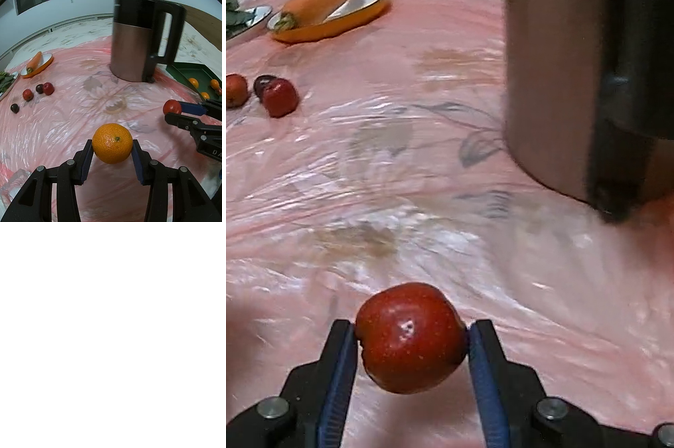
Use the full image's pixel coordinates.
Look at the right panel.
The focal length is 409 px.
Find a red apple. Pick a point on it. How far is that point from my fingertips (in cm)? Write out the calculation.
Where the fingertips would meet: pixel (415, 335), depth ≈ 12.9 cm
Red apple: pixel (412, 338), depth ≈ 10.6 cm
Ahead = object depth - fingertip depth = 10.6 - 12.9 = -2.3 cm
Right of the fingertips ≈ -0.1 cm
Down from the fingertips ≈ -0.6 cm
Distance = √(ahead² + right² + down²) = √((-2.3)² + (-0.1)² + (-0.6)²) = 2.4 cm
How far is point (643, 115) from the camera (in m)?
0.126
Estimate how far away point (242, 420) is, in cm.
7.2
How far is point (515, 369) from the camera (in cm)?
9.5
